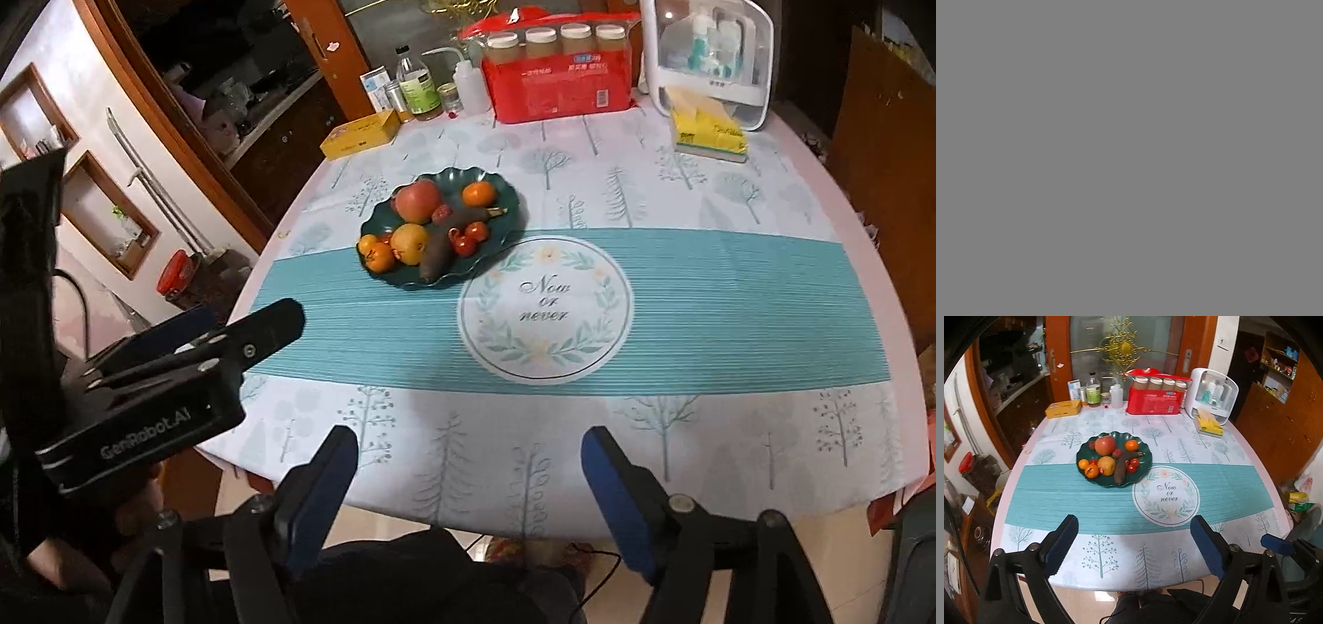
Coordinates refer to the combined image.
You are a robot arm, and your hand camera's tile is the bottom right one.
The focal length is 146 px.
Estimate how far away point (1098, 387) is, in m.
0.635
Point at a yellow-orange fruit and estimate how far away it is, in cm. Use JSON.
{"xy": [1107, 465], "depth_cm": 39.5}
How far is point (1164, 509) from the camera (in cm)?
37.8
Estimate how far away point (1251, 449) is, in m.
0.614
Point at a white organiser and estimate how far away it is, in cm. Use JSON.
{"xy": [1214, 396], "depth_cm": 62.8}
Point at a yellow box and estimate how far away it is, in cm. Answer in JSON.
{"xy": [1063, 409], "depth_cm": 61.5}
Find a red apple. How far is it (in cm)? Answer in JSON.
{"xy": [1105, 445], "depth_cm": 43.9}
